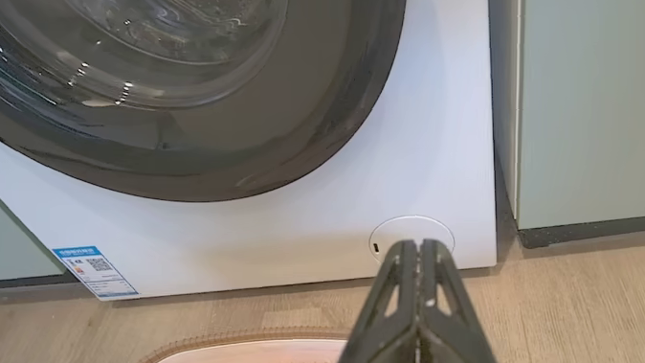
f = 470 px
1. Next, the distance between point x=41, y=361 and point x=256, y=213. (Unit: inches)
16.9 in.
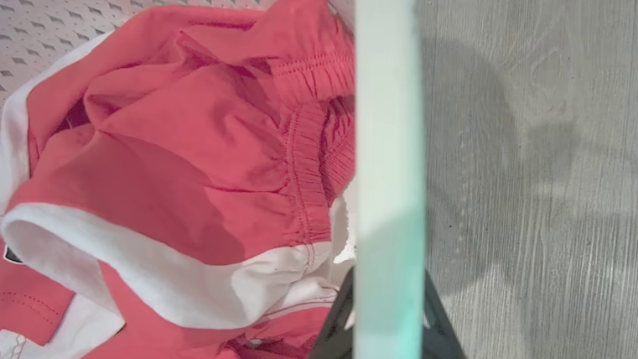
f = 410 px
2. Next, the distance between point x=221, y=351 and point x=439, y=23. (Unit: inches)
14.3 in.
